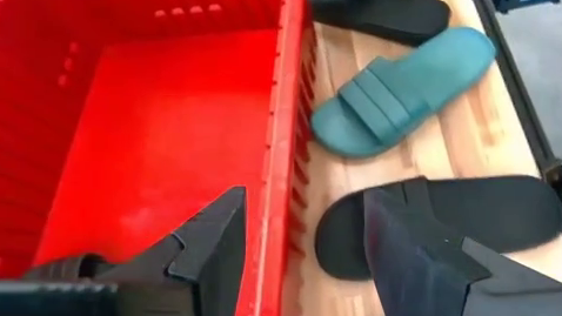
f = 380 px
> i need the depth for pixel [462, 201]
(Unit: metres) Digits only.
0.456
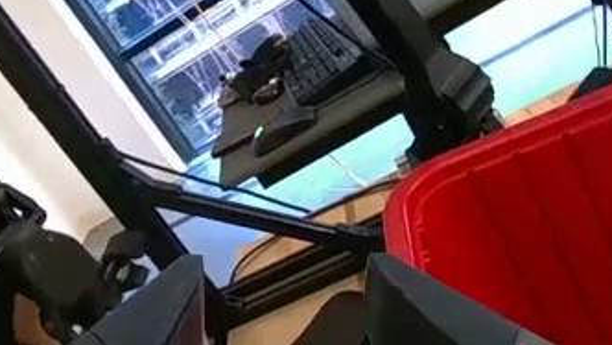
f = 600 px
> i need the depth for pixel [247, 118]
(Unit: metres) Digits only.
1.181
